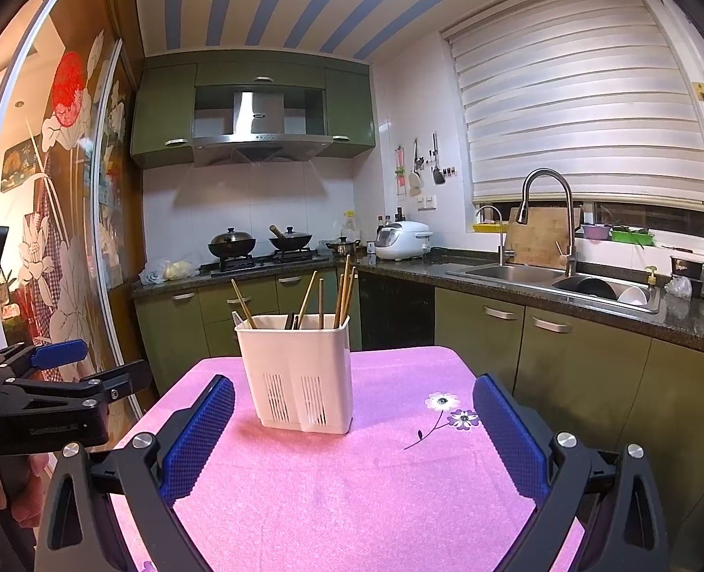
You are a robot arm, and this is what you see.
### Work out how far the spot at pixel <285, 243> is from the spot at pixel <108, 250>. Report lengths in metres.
1.143 m

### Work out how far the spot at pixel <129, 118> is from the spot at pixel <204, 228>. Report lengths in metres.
1.036 m

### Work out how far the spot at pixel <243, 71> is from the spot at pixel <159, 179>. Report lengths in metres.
0.994 m

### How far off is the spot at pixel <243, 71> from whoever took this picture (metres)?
Around 1.529 m.

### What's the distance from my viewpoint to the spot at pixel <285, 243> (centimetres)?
I'd estimate 192.7 cm.

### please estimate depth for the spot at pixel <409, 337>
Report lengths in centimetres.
Close to 130.7 cm.

